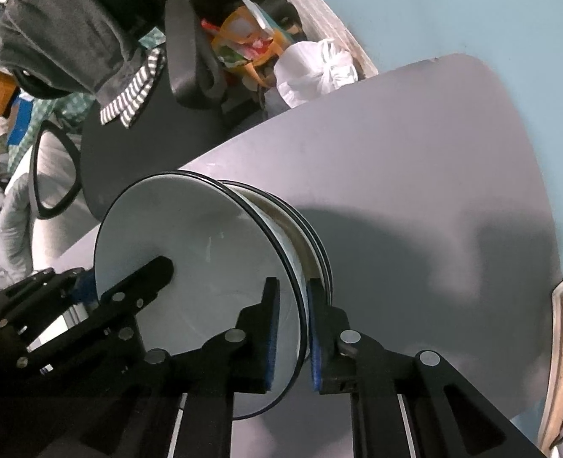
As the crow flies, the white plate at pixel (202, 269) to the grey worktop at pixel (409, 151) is 16.4 cm.
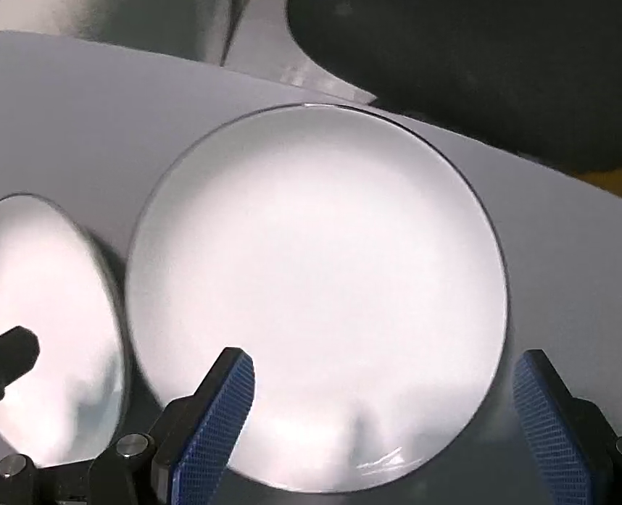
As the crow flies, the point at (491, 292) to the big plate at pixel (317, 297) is 8.1 cm.
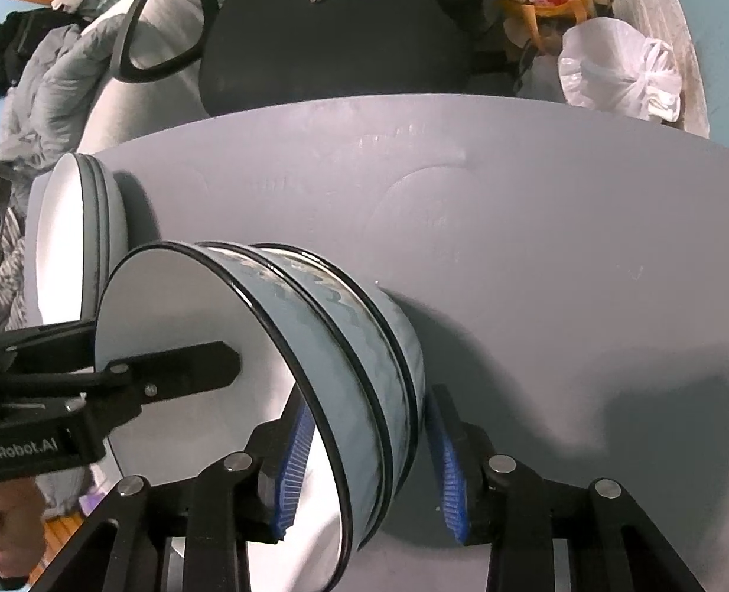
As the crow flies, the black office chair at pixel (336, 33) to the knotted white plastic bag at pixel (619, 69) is 39.0 cm.
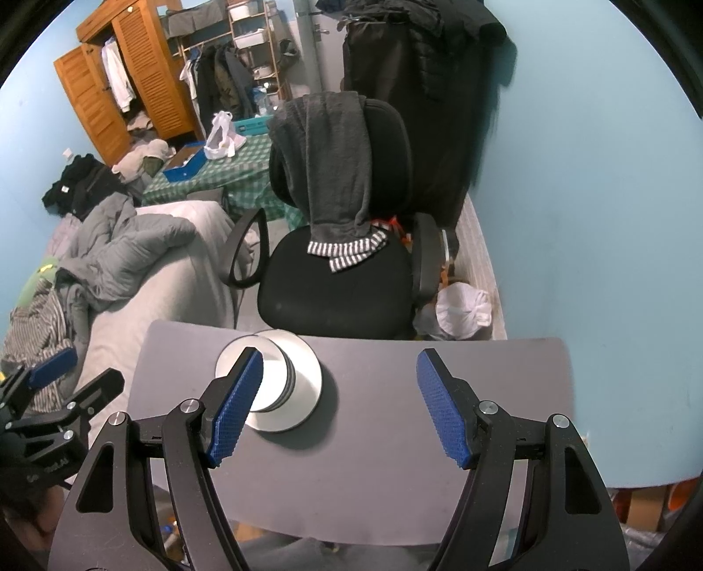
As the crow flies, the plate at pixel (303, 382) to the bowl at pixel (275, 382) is 7.3 cm.
